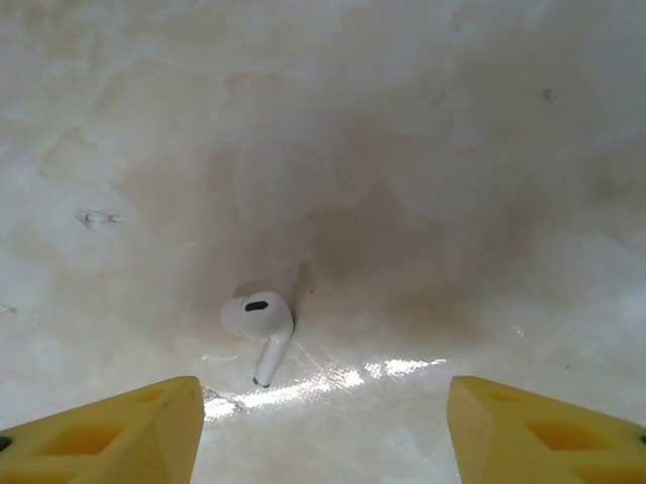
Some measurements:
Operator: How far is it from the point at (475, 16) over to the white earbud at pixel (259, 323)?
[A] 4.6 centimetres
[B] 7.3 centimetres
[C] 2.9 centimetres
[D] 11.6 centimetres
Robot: [D]
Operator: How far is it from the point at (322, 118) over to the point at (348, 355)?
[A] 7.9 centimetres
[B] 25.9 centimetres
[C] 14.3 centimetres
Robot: [A]
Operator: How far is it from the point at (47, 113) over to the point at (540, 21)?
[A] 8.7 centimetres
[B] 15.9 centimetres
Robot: [B]
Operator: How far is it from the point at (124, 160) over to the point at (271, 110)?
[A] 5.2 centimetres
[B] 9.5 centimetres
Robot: [A]
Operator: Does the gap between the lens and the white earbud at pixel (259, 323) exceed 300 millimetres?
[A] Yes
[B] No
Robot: [B]
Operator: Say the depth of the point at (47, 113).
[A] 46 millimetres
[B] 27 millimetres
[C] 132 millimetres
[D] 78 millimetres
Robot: [C]
